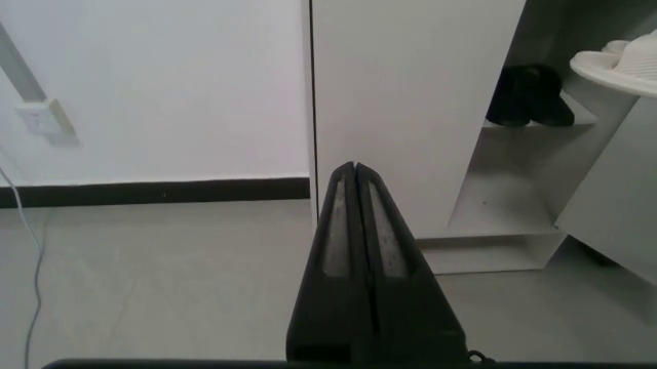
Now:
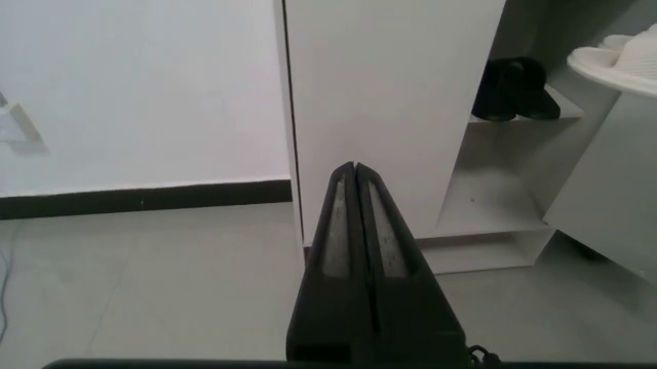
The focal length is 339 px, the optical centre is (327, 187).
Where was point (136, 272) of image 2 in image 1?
[158, 261]
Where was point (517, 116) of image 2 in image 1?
[531, 122]
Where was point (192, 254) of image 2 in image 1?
[211, 246]
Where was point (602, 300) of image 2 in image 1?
[612, 306]
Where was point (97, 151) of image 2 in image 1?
[125, 145]
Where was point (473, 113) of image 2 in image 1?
[488, 118]
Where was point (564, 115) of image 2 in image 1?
[578, 121]
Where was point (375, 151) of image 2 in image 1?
[391, 152]
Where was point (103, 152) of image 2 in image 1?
[130, 146]
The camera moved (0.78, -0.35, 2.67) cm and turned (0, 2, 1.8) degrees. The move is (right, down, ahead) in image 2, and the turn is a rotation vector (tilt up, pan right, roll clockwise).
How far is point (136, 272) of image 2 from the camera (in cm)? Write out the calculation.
In image 1: (158, 261)
Lens distortion: small
With the camera's turn undone = (158, 261) rotated by (0, -2, -1.8) degrees = (145, 268)
Parallax in x = 145 − 136 = 9 px, too small to triangulate
Estimated depth ≈ 77.9 cm
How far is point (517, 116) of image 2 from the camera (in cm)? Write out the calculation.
In image 1: (531, 122)
Lens distortion: small
With the camera's turn undone = (531, 122) rotated by (0, -2, -1.8) degrees = (513, 117)
Parallax in x = 513 − 517 = -4 px, too small to triangulate
Estimated depth ≈ 58.3 cm
